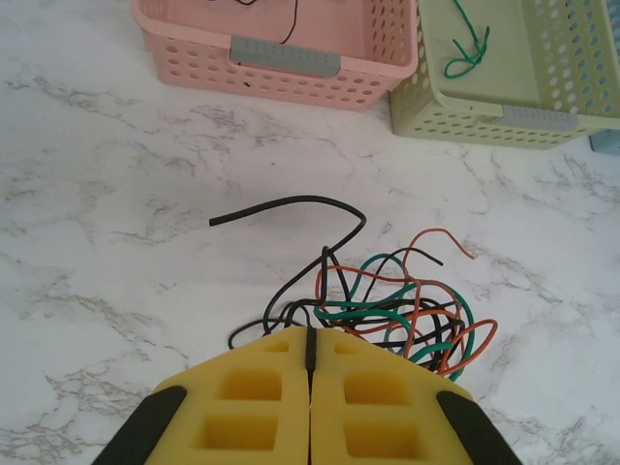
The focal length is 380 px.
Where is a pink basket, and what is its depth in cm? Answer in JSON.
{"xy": [322, 73], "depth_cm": 28.1}
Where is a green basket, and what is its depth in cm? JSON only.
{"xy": [543, 89], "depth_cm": 42.2}
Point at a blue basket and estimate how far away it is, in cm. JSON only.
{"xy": [605, 142], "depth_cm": 42.2}
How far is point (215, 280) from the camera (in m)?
0.303
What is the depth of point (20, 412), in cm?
25.3
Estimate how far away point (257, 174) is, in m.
0.330
